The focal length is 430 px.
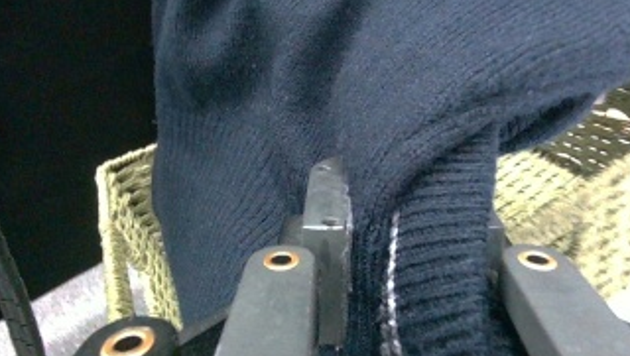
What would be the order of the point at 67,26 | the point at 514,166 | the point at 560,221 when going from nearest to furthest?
1. the point at 560,221
2. the point at 514,166
3. the point at 67,26

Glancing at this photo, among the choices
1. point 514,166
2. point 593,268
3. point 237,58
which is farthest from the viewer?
point 514,166

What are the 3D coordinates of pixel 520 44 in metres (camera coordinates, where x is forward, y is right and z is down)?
(0.077, 0.039, -0.025)

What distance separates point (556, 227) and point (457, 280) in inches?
6.41

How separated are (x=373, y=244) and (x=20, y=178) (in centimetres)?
121.6

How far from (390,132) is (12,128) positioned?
45.26 inches

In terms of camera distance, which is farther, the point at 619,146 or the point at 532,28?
the point at 619,146

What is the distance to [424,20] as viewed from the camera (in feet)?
0.285

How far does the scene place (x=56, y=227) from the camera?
46.32 inches

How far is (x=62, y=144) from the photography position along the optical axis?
3.513 feet

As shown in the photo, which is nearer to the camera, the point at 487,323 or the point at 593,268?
the point at 487,323

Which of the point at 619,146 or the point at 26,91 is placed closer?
the point at 619,146

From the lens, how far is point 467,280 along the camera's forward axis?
0.233ft

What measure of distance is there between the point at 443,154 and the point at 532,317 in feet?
0.106

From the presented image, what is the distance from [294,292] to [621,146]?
36.5 cm

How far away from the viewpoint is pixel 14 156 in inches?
40.72

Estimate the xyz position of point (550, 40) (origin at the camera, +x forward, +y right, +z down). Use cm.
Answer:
(7.6, 4.4, -2.6)

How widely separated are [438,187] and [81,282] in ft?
4.864

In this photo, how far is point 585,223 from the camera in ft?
0.707

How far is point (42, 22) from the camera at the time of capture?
92.2 centimetres

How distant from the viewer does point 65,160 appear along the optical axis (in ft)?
3.598

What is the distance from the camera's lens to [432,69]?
0.268 ft

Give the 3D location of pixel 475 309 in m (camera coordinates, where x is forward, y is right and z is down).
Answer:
(0.069, 0.026, 0.022)
